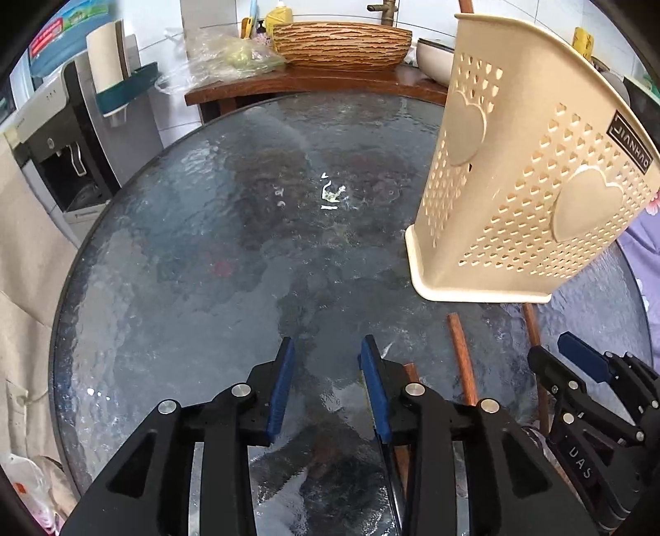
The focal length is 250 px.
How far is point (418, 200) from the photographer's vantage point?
0.678ft

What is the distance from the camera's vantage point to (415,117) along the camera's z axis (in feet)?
1.060

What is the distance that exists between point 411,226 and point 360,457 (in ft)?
0.518

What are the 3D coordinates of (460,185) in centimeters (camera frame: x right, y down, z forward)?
(5.8, -4.1, 9.6)

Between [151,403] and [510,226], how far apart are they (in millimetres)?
217

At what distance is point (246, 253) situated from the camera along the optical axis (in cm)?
17.1

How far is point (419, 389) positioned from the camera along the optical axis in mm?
74

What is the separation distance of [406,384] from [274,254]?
12.4cm

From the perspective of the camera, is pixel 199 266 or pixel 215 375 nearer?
pixel 215 375

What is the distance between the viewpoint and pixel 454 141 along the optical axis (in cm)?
9.5

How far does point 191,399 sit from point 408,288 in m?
0.150

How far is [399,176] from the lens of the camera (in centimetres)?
22.5

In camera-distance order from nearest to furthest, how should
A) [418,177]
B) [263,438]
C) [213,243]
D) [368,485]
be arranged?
1. [263,438]
2. [368,485]
3. [213,243]
4. [418,177]

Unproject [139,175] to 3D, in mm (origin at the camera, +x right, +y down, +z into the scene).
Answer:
(-240, -130, 232)

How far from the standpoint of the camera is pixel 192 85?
0.427 m

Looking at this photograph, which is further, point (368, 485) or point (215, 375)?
point (215, 375)

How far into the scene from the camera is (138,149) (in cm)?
49.4

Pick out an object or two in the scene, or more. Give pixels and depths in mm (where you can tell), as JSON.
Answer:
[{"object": "woven bowl", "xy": [342, 43]}, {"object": "wooden counter", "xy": [313, 82], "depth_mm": 447}, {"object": "water dispenser", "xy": [62, 136]}]
